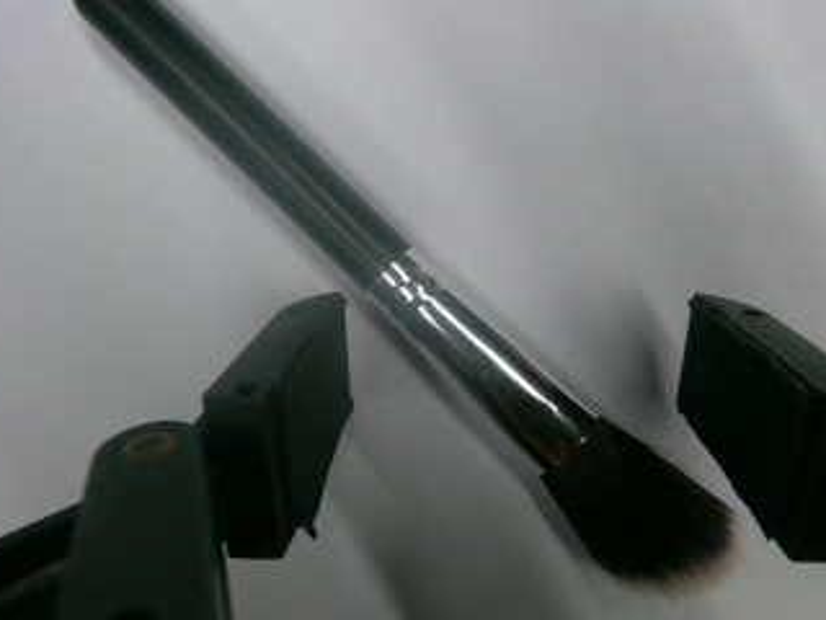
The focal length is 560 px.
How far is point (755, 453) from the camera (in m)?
0.076
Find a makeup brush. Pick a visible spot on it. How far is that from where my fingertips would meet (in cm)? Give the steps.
Where the fingertips would meet: pixel (510, 342), depth ≈ 11.2 cm
Makeup brush: pixel (651, 523), depth ≈ 9.7 cm
Ahead = object depth - fingertip depth = 9.7 - 11.2 = -1.5 cm
Right of the fingertips ≈ 2.3 cm
Down from the fingertips ≈ 3.1 cm
Distance = √(ahead² + right² + down²) = √((-1.5)² + 2.3² + 3.1²) = 4.1 cm
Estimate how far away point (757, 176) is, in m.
0.112
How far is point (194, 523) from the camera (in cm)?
5.0
